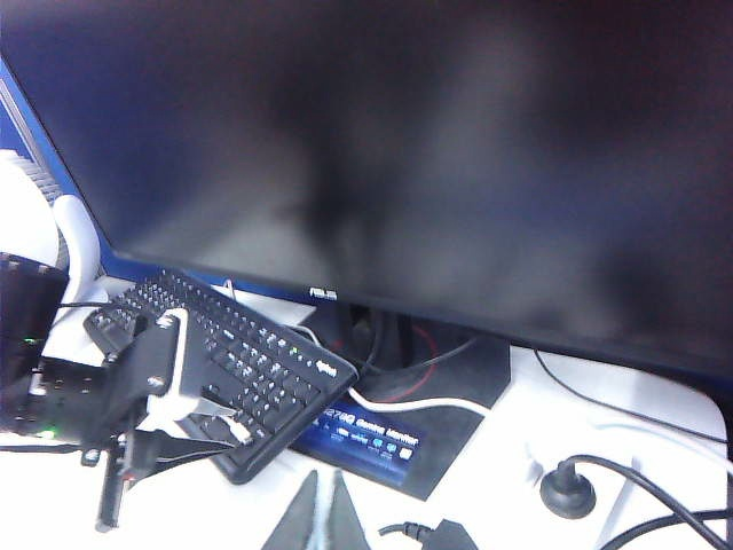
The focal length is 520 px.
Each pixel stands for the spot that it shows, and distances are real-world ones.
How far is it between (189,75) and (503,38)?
0.23 m

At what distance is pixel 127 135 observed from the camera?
45.6 centimetres

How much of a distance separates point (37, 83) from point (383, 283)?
369 millimetres

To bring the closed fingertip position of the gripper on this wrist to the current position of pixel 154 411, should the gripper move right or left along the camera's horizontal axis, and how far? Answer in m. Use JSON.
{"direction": "left", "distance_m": 0.133}

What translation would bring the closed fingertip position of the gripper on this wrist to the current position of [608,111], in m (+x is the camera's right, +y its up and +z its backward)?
(0.124, 0.116, -0.160)

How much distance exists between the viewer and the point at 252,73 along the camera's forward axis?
34.5 centimetres

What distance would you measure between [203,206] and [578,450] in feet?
1.27

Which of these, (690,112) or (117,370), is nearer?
(690,112)

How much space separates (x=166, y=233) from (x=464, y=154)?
34.5 cm

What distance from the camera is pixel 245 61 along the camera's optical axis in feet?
1.12

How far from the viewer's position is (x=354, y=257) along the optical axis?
1.341ft

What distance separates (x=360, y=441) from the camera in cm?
48.0

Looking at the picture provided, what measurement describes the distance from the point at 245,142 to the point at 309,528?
0.35m

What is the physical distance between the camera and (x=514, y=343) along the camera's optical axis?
0.56 meters

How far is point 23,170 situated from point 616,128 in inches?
29.09

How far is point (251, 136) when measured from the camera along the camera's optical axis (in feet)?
1.25

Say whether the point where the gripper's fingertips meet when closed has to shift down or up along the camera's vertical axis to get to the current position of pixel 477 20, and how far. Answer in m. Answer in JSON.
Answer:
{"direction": "up", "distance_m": 0.162}

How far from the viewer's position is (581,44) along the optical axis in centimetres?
24.4

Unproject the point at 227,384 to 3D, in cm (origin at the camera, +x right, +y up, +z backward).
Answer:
(-15.1, -11.5, -54.1)

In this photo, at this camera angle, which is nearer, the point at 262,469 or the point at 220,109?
the point at 220,109

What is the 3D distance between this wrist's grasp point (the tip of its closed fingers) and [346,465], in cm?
39.1

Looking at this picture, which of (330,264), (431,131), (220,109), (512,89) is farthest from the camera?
(330,264)

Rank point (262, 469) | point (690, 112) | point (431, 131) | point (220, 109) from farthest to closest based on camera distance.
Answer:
point (262, 469) > point (220, 109) > point (431, 131) > point (690, 112)

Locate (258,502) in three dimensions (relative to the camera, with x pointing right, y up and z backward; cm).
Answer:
(-10.0, -20.0, -45.6)

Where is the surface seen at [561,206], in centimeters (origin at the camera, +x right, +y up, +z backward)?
(10.7, 3.8, -29.7)

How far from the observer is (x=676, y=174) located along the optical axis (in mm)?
258

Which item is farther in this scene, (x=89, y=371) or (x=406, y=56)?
(x=89, y=371)
